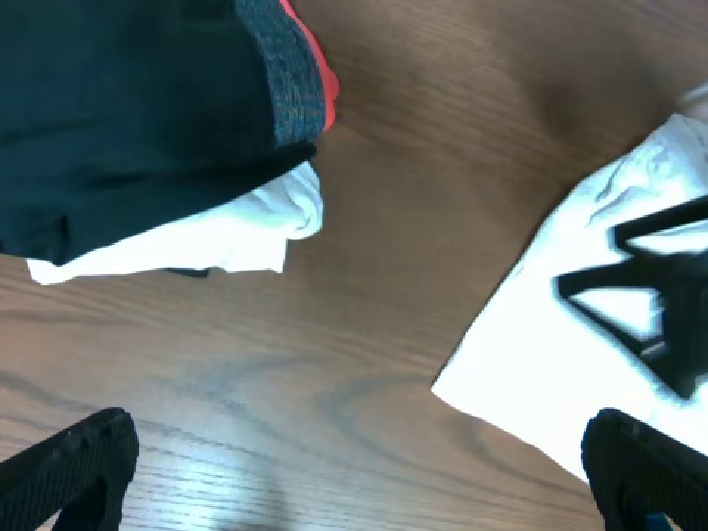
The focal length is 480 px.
What is the depth value of pixel <216, 437>? In centimetres, please. Reply in plain English. Answer: Depth: 35.9 cm.
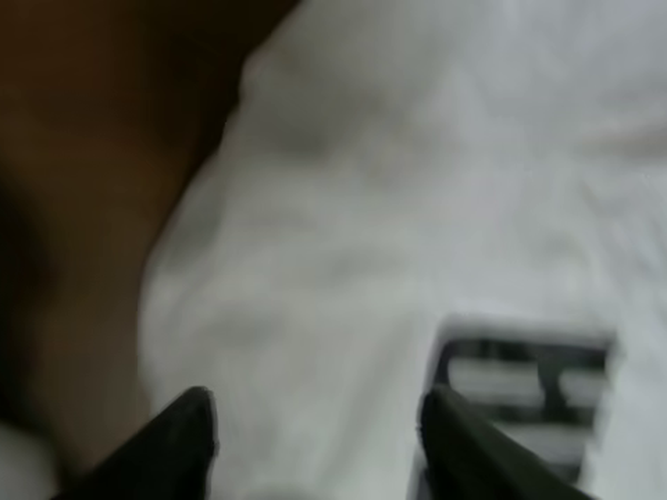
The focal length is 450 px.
What is the depth value of pixel <342, 177>? In centimetres, please. Reply in plain English. Answer: Depth: 16.7 cm.
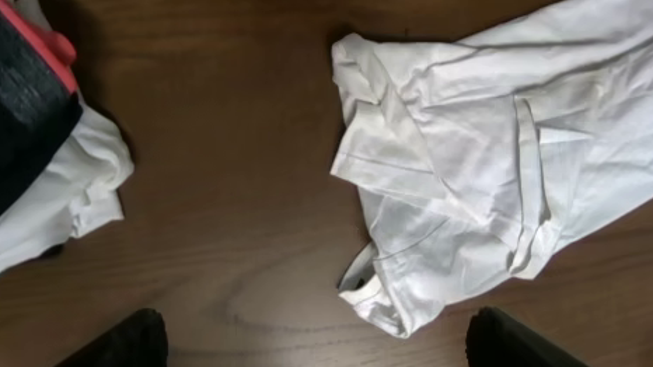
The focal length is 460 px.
What is the depth value of pixel <367, 188>? In centimetres, please. Reply in plain English. Answer: Depth: 39.6 cm.
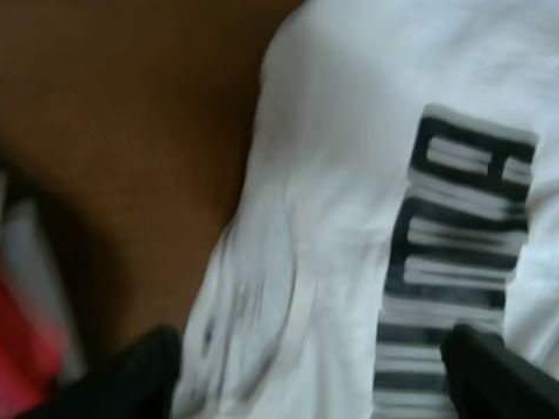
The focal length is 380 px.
What is the depth value of pixel <471, 317>? In centimetres, please. Reply in plain English. Answer: Depth: 23.4 cm.
